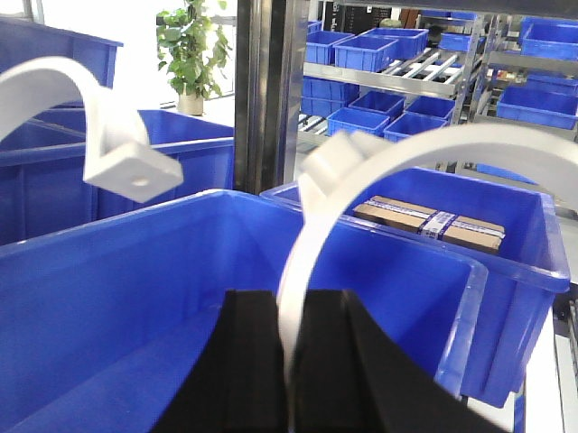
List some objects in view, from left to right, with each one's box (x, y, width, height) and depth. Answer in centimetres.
1. large blue plastic bin: [0, 191, 487, 242], 43.3 cm
2. large blue plastic bin: [0, 109, 234, 135], 58.3 cm
3. large blue plastic bin: [0, 17, 123, 71], 96.5 cm
4. large blue plastic bin: [262, 168, 308, 239], 44.9 cm
5. brown cardboard box: [354, 196, 151, 58], 77.2 cm

